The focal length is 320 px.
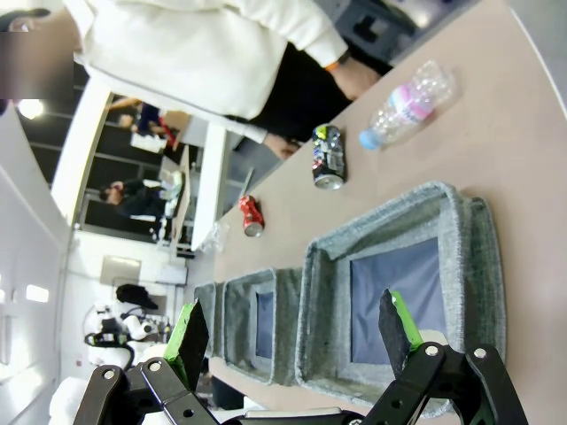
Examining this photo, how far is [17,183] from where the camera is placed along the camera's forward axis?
253.1cm

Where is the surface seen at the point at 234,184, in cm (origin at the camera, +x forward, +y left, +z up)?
(360.4, 53.2, 42.4)

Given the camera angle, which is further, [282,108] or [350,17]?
[350,17]

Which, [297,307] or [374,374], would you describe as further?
[297,307]

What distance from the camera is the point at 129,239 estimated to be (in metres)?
4.960

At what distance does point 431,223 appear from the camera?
0.357m

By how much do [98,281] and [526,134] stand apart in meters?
5.608

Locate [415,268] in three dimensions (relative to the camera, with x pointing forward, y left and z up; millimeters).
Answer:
(378, -167, -58)

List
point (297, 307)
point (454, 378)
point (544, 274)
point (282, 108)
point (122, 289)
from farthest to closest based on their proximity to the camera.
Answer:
point (122, 289) > point (282, 108) > point (297, 307) > point (544, 274) > point (454, 378)

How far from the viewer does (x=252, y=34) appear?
60.6 centimetres

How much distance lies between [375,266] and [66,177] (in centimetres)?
519.2

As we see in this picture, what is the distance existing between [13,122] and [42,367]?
3.299 meters

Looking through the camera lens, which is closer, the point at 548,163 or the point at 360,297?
the point at 548,163

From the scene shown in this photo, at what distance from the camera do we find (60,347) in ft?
13.613

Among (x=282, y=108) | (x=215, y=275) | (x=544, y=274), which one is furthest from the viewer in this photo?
(x=215, y=275)

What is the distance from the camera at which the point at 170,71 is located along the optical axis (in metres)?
0.637

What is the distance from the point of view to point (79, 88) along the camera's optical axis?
4.184 m

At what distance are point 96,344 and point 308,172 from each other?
0.804 m

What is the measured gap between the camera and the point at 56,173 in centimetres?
414.0

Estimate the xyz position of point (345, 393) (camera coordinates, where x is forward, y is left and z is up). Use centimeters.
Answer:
(34.5, -7.7, -20.4)

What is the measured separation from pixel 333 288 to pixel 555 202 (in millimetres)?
353

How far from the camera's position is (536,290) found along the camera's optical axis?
0.235 meters

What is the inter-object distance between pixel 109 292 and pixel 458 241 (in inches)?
217.81
